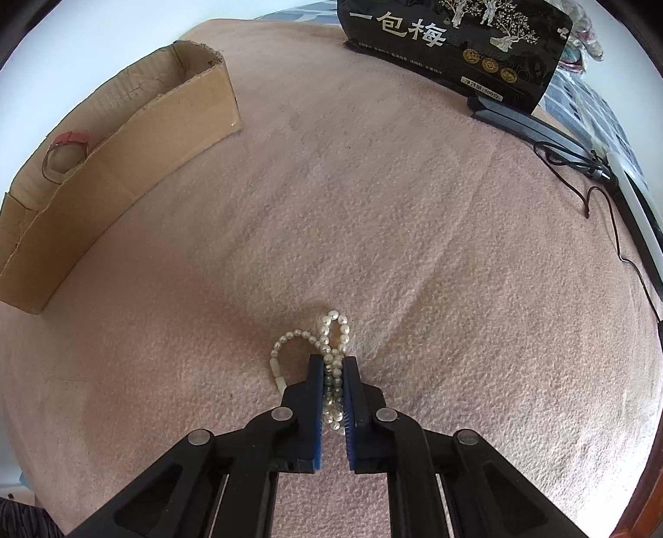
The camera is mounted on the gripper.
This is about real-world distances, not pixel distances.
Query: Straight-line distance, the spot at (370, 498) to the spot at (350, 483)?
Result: 14 millimeters
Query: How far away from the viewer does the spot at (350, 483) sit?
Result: 96 millimeters
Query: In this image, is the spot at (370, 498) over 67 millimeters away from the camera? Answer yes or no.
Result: Yes
